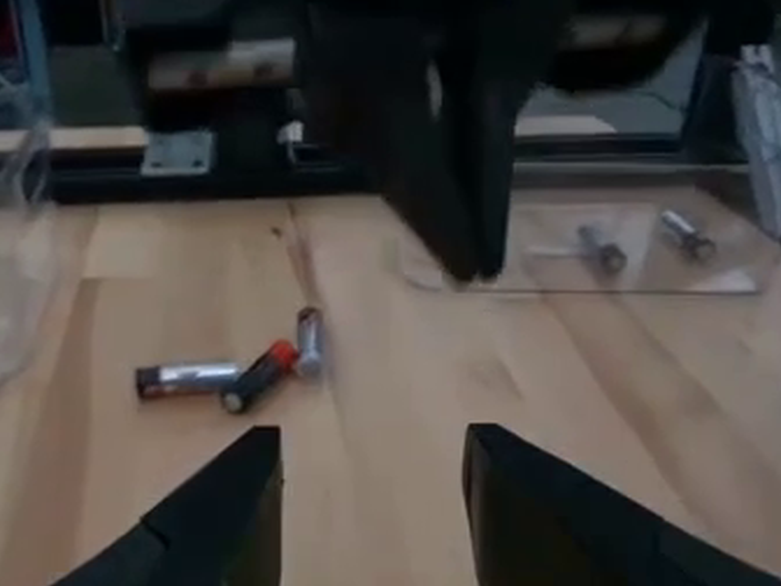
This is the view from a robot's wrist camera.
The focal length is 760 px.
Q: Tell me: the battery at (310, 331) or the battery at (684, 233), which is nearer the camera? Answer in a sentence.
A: Between the battery at (310, 331) and the battery at (684, 233), the one that comes first in depth is the battery at (310, 331).
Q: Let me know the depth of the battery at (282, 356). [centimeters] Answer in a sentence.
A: The picture puts the battery at (282, 356) at a depth of 37.3cm.
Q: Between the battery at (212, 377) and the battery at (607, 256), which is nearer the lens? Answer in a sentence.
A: Between the battery at (607, 256) and the battery at (212, 377), the lens is nearest to the battery at (212, 377).
